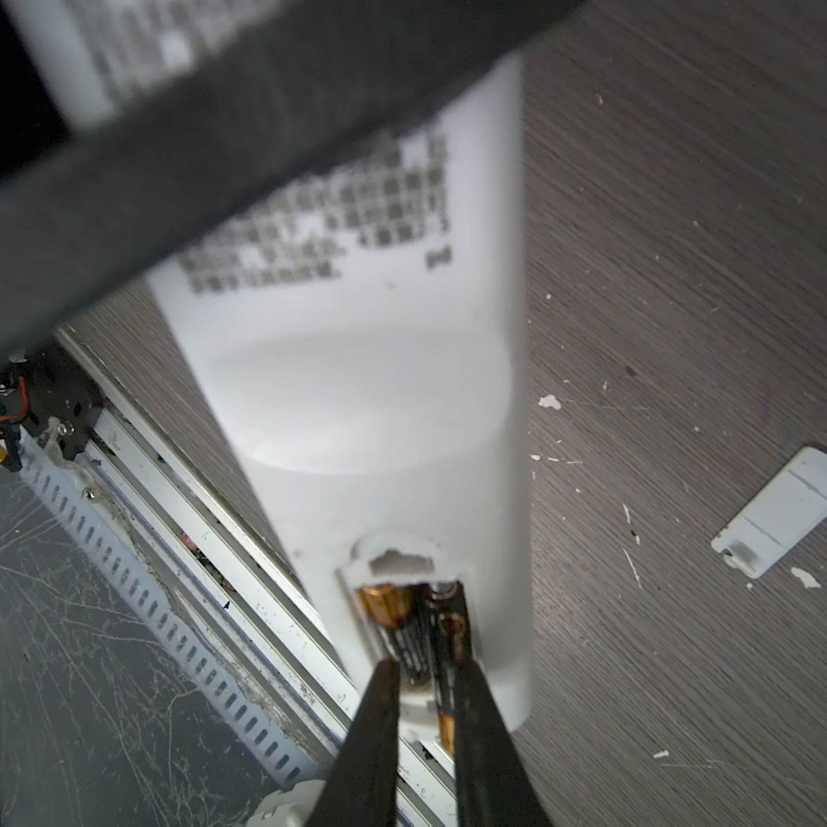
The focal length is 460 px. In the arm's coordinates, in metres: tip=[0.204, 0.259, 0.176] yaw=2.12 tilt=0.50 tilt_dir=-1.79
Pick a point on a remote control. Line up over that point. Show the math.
Remote control: at (392, 415)
Spot straight below the gripper: (433, 666)
Error right in the image ~ 0.004 m
Error up in the image ~ 0.054 m
Image right, in the arm's axes = (cos(yaw), sin(yaw)) = (cos(2.12), sin(2.12)) = (-0.522, 0.853)
Image up, in the arm's axes = (-sin(yaw), cos(yaw)) = (-0.853, -0.522)
Move = error right * image right + error up * image up = 0.004 * (-0.522, 0.853) + 0.054 * (-0.853, -0.522) = (-0.048, -0.025) m
Target = tip + move = (0.204, 0.259) + (-0.048, -0.025) = (0.156, 0.234) m
Length of the move = sqrt((-0.048)**2 + (-0.025)**2) = 0.054 m
Already lined up (within 0.02 m)? 0.054 >= 0.02, so no
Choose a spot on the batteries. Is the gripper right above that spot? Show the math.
Batteries: at (392, 608)
Spot straight below the gripper: (433, 666)
Error right in the image ~ -0.006 m
Error up in the image ~ 0.014 m
Image right, in the arm's axes = (cos(yaw), sin(yaw)) = (cos(2.12), sin(2.12)) = (-0.522, 0.853)
Image up, in the arm's axes = (-sin(yaw), cos(yaw)) = (-0.853, -0.522)
Move = error right * image right + error up * image up = -0.006 * (-0.522, 0.853) + 0.014 * (-0.853, -0.522) = (-0.009, -0.012) m
Target = tip + move = (0.204, 0.259) + (-0.009, -0.012) = (0.195, 0.247) m
Length of the move = sqrt((-0.009)**2 + (-0.012)**2) = 0.015 m
Lined up (within 0.02 m)? 0.015 < 0.02, so yes
